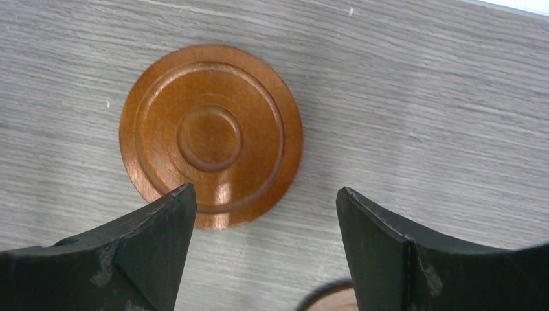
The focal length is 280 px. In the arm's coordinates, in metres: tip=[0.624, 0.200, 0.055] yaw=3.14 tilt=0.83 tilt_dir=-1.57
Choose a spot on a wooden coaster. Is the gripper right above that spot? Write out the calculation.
Wooden coaster: at (212, 129)
Going straight down, the gripper lands at: (266, 186)
Error right in the picture ≈ -0.033 m
Error up in the picture ≈ 0.034 m
Picture right, in the arm's axes = (cos(yaw), sin(yaw)) = (cos(3.14), sin(3.14)) = (-1.000, 0.002)
Picture up, in the arm's axes = (-sin(yaw), cos(yaw)) = (-0.002, -1.000)
Move = error right · picture right + error up · picture up = -0.033 · (-1.000, 0.002) + 0.034 · (-0.002, -1.000) = (0.033, -0.034) m
Goal = tip + move = (0.624, 0.200) + (0.033, -0.034) = (0.657, 0.166) m
Distance to move = √(0.033² + (-0.034)²) = 0.047 m
Lined up (within 0.02 m)? 0.047 ≥ 0.02, so no
